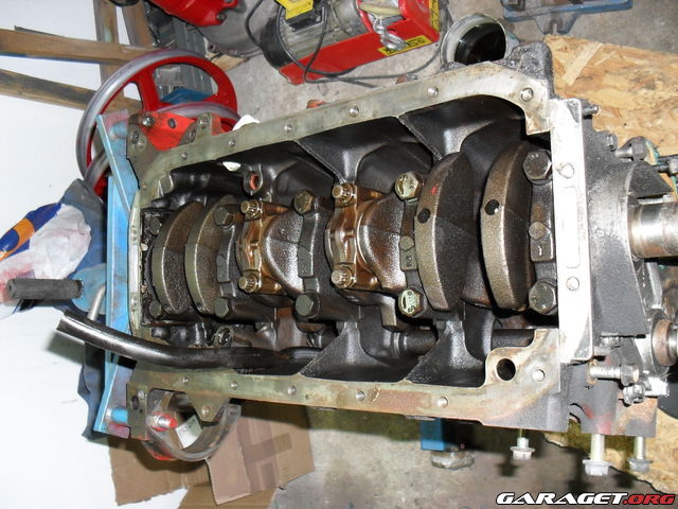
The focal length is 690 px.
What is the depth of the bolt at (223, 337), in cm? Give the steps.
Edge pixels: (222, 326), (222, 347)
True size ≈ 2.1 cm
Apparent size = 347 - 326 = 21 px
Depth = focal length * true size / apparent size = 690 * 2.1 / 21 = 69.0 cm
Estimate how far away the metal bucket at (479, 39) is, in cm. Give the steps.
Edge pixels: (440, 51), (518, 40)
True size ≈ 15.3 cm
Apparent size = sqrt((518 - 440)^2 + (51 - 40)^2) = 79 px
Depth = focal length * true size / apparent size = 690 * 15.3 / 79 = 133.6 cm
